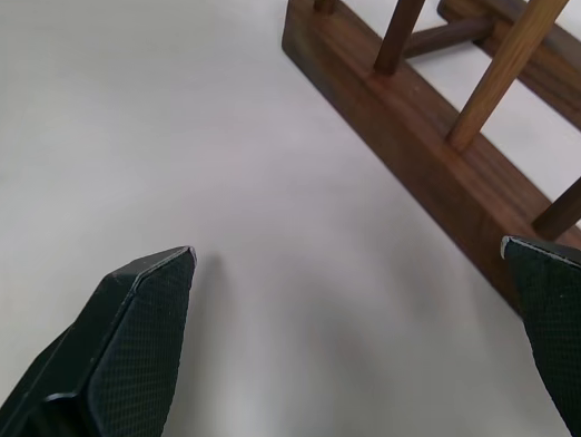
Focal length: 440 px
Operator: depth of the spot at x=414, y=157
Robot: The depth is 13.4cm.
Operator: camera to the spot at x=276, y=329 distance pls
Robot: 10.4cm, roughly.
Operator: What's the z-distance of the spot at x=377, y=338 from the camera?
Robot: That's 10.6cm.
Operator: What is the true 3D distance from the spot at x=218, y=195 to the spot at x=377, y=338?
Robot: Close to 5.7cm.
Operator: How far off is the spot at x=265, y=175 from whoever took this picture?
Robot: Close to 13.2cm.
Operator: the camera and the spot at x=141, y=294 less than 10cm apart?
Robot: Yes
